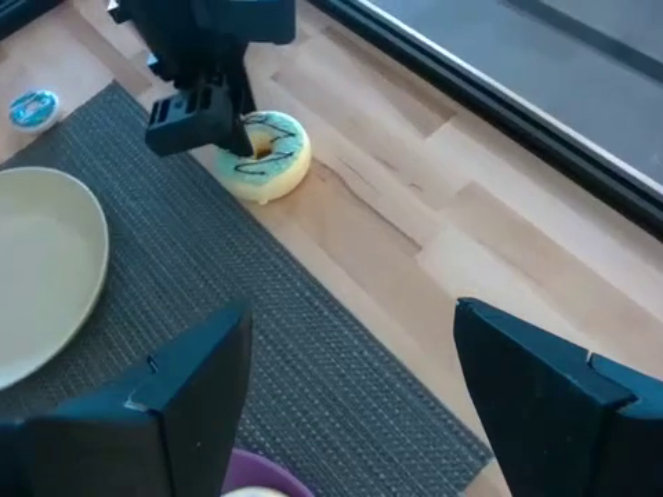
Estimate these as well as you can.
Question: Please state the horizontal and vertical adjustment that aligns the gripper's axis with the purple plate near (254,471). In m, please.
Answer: Left by 0.053 meters / down by 0.179 meters

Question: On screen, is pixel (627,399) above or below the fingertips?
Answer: Below

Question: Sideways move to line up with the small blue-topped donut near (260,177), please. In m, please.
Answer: Left by 0.059 meters

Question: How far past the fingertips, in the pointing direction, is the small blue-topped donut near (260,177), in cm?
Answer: Roughly 26.4 centimeters

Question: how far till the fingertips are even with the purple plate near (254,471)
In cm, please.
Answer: Roughly 12.4 centimeters

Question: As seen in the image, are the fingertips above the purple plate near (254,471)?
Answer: Yes

